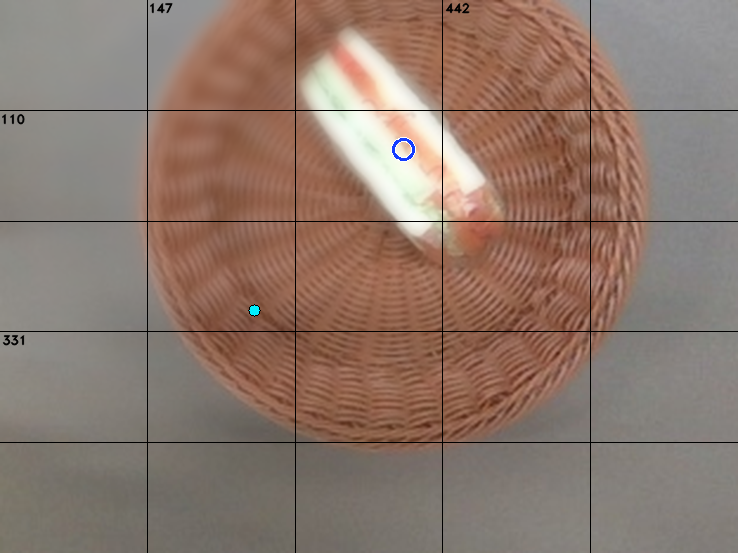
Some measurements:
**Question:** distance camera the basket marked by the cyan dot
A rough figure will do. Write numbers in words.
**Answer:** fifty-eight centimetres

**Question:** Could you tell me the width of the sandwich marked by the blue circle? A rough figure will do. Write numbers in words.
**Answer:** five centimetres

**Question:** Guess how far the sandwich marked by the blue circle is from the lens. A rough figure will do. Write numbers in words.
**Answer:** forty-seven centimetres

